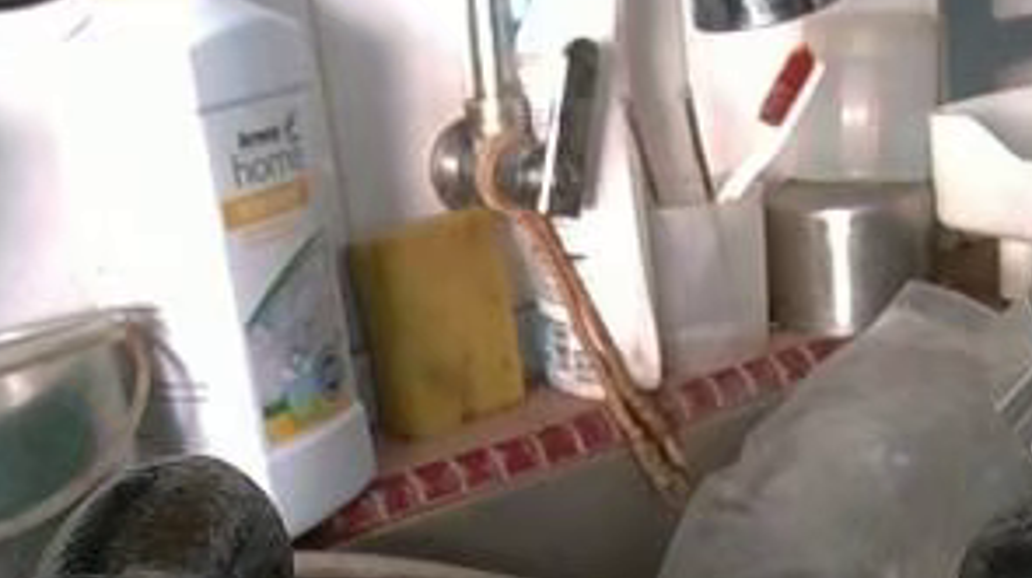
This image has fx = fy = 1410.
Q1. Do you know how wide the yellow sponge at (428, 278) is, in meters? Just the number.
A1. 0.066

